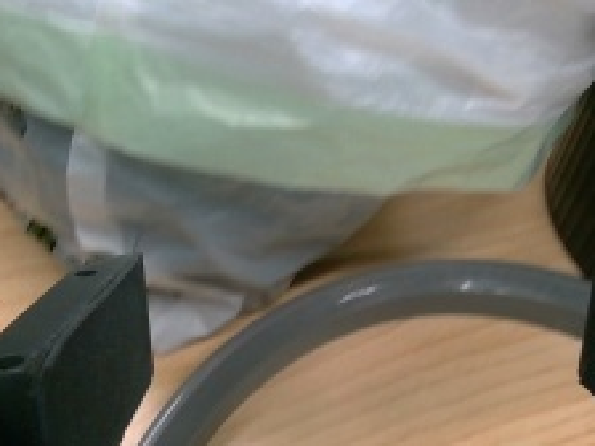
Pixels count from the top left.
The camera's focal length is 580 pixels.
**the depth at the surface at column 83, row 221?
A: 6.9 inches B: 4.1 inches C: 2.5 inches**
A

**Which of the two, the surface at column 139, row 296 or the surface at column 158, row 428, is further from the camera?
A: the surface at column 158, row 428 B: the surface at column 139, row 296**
A

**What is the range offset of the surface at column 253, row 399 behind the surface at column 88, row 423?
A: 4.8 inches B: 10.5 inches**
A

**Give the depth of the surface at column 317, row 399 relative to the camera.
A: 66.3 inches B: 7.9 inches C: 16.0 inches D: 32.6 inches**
B

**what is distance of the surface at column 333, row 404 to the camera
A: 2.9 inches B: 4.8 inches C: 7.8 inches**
C

